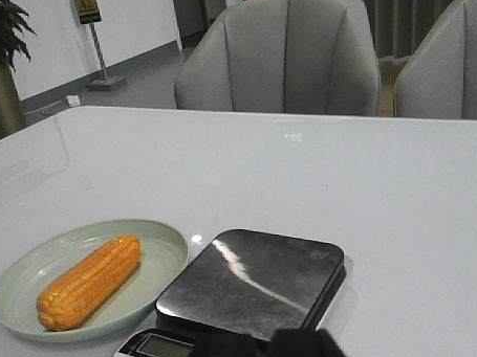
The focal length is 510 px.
how wide the corn at [76, 294] is? Use centimeters.
4.5 cm

Please, the length of the corn at [76, 294]? Use centimeters.
13.0 cm

What distance separates the scale at [255, 284] from the camera? Use centimeters.
45.1 cm

Let me check the distance from the scale at [255, 284] to the corn at [76, 294]. Use centimeters.
16.5 cm

